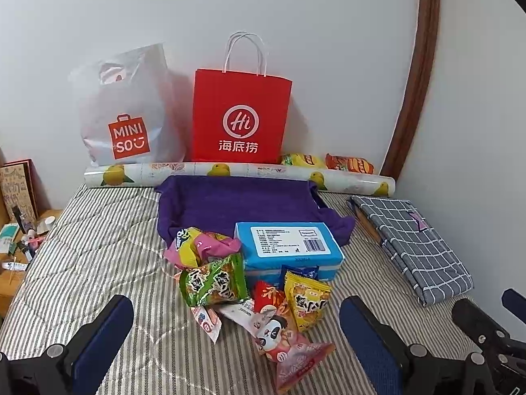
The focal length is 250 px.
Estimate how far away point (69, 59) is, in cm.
44.6
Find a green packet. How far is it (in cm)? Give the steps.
Location: (217, 282)
Edge pixels: (180, 288), (243, 276)
Size in pixels = √((243 - 180)² + (288 - 276)²) = 64 px
Real size ≈ 7.6 cm
Depth = focal length × real size / size in pixels = 250 × 7.6 / 64 = 29.7 cm
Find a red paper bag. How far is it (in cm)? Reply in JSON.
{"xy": [239, 110], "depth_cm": 53.1}
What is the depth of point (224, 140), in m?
0.574
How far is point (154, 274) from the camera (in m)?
0.357
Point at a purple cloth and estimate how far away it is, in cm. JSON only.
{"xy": [205, 203], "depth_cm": 51.9}
